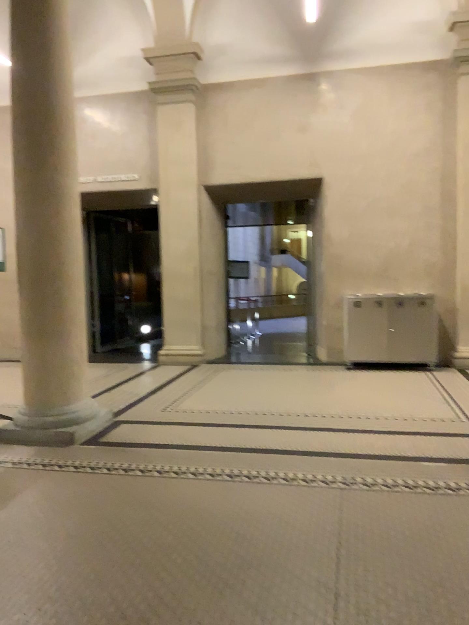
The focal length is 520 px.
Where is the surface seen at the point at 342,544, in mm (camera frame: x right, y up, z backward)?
(532, -1172, -2553)

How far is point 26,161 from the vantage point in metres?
4.30

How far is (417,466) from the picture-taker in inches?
140

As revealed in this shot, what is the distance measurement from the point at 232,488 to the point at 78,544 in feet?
3.33

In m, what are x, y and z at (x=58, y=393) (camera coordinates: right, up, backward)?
(-1.46, -0.73, -4.35)

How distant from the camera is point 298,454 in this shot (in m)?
3.87

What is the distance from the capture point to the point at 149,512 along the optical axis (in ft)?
9.66

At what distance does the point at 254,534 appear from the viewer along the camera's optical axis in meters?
2.67

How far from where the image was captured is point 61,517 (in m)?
2.90

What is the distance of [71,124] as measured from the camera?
4305mm

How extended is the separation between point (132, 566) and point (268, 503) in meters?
0.93

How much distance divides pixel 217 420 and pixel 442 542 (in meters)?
2.52

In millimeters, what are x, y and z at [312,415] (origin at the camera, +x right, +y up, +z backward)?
(729, -1008, -4793)

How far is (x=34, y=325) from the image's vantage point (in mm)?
4367

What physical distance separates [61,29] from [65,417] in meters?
3.21

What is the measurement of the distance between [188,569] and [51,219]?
298cm

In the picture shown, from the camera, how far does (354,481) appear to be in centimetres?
334

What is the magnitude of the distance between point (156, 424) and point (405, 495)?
231cm
